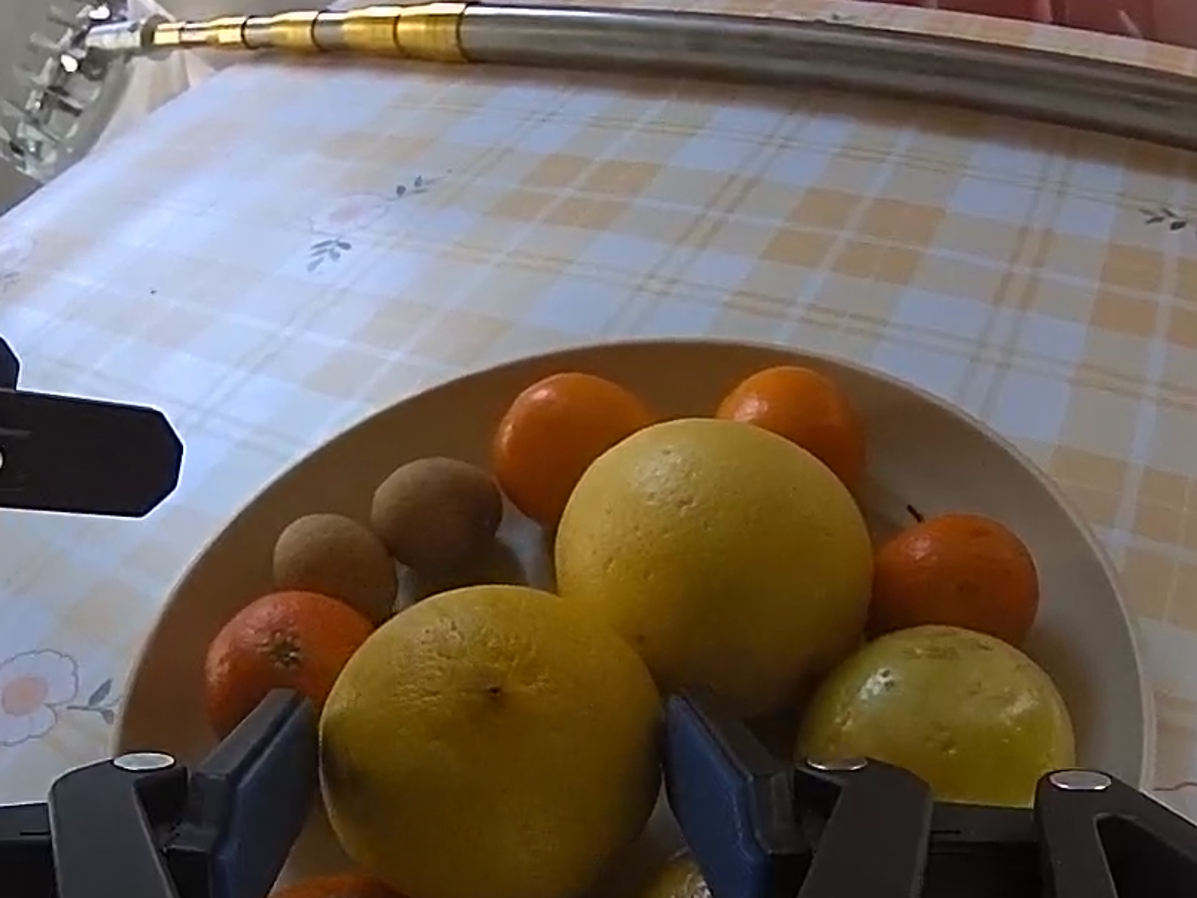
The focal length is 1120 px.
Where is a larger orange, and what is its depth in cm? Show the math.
Location: (569, 420)
Opposite edges: (505, 493), (610, 381)
Size in pixels = sqrt((610 - 505)**2 + (493 - 381)**2) = 154 px
Actual size ~ 3.4 cm
Depth = focal length * actual size / size in pixels = 1120 * 3.4 / 154 = 24.7 cm
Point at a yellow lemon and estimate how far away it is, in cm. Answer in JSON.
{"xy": [958, 709], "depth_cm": 15.7}
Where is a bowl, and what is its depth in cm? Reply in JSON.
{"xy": [932, 453], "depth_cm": 23.1}
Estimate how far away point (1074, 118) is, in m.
0.357
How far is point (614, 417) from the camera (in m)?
0.242
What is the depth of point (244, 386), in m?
0.341
